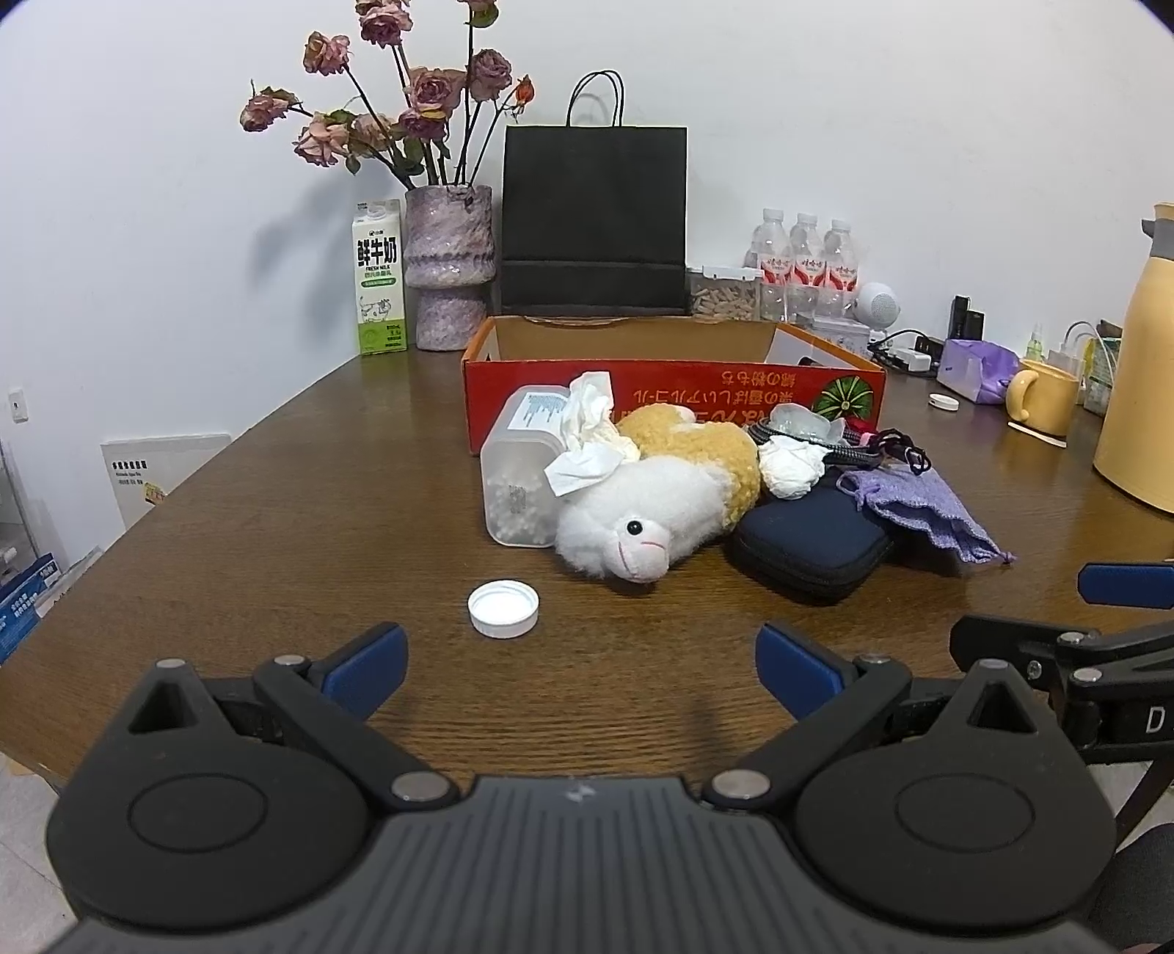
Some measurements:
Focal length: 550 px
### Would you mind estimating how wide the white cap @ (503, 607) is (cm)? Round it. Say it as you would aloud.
three centimetres

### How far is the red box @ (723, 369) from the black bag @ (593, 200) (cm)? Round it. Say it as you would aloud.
forty-four centimetres

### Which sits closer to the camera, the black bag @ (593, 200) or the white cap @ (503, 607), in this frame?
the white cap

